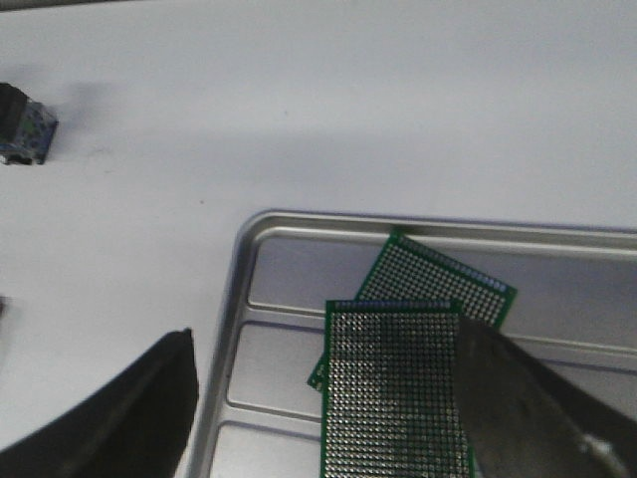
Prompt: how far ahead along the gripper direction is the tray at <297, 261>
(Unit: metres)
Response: 0.119 m

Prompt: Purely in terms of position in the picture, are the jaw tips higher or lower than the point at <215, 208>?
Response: Lower

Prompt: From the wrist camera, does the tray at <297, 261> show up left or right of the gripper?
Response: Left

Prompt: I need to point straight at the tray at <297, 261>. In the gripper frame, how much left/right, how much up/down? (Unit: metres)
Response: 0.013 m left and 0.028 m down

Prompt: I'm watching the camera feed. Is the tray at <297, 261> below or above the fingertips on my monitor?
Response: Above

